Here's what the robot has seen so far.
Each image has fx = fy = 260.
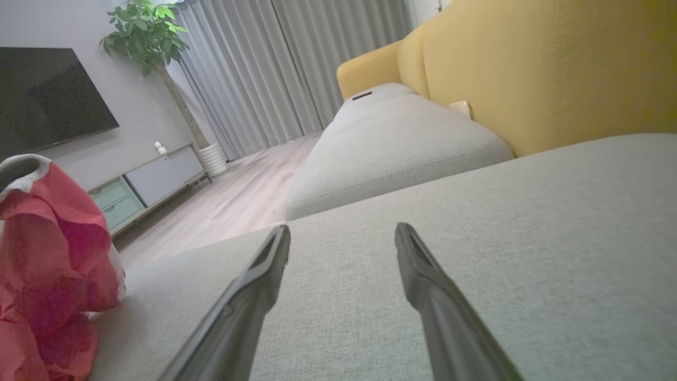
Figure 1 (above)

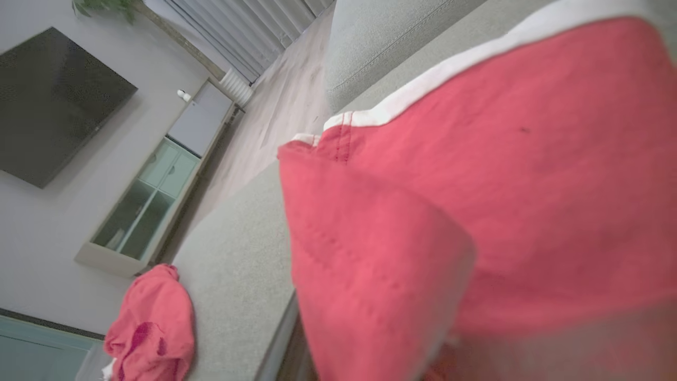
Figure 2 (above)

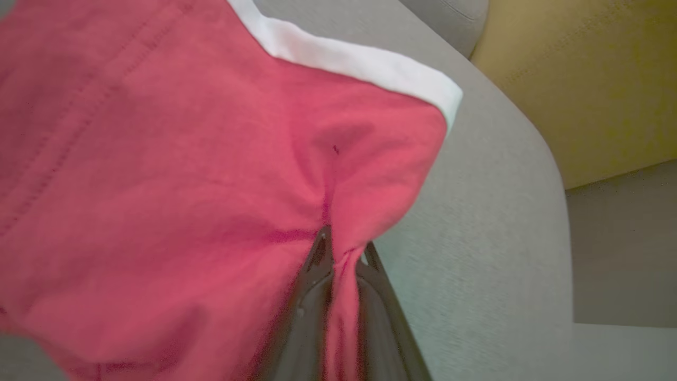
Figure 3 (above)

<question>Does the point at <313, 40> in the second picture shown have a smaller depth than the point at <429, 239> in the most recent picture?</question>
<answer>Nope.</answer>
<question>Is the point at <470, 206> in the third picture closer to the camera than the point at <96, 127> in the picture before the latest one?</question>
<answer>Yep.</answer>
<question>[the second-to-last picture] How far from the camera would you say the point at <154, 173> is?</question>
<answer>195.0 cm.</answer>
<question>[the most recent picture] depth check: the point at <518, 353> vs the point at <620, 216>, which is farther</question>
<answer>The point at <620, 216>.</answer>
